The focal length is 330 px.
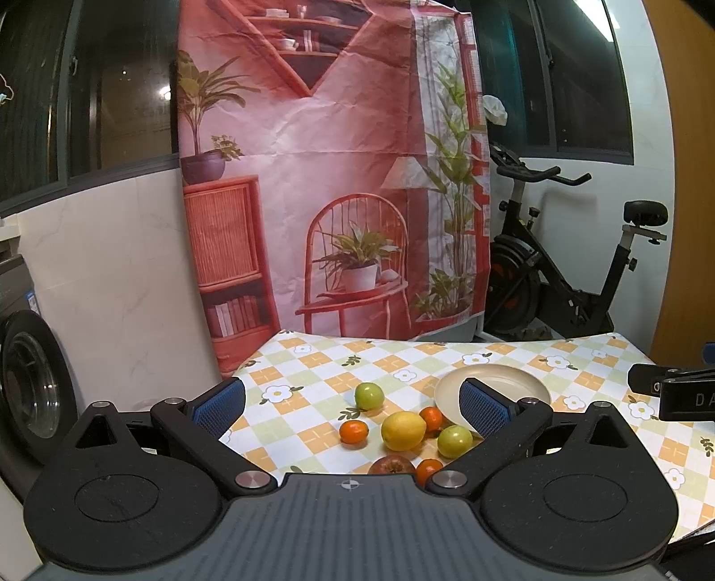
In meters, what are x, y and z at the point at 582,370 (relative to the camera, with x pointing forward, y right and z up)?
(0.543, 0.465, -0.136)

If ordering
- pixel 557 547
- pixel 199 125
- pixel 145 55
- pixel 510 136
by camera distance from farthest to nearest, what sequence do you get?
pixel 510 136, pixel 145 55, pixel 199 125, pixel 557 547

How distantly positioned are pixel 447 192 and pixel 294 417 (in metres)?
1.089

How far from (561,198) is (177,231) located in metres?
1.747

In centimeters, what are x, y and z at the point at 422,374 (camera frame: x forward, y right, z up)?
(61.5, 13.6, -13.7)

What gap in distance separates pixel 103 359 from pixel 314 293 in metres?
0.867

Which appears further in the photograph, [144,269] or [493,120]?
[493,120]

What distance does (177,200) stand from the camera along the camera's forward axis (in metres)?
1.027

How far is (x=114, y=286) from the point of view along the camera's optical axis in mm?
985

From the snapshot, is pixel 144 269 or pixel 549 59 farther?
pixel 549 59

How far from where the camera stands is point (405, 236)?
3.972 feet

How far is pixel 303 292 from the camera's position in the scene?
3.483 feet

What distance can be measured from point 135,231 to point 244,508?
1.222m

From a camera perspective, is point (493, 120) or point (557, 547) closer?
point (557, 547)

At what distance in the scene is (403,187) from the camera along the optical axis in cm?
115.0

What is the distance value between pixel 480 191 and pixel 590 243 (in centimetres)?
63.0

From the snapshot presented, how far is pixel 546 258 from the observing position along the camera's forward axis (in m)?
1.322

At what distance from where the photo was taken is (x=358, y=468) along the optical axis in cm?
40.8

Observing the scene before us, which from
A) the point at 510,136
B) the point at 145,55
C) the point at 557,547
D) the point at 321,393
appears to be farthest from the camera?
the point at 510,136

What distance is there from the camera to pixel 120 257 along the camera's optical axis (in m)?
0.978

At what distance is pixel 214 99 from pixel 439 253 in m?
1.009

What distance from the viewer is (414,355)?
27.21 inches

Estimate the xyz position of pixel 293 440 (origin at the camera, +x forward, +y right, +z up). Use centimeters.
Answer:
(46.4, -8.5, -20.6)
